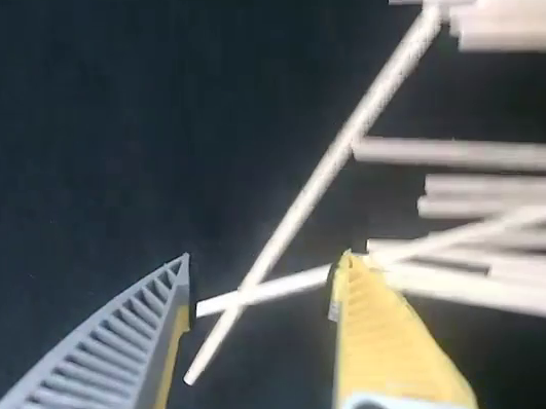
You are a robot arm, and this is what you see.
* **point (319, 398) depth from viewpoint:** 21 cm
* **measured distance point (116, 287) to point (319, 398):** 11 cm
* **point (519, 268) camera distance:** 20 cm
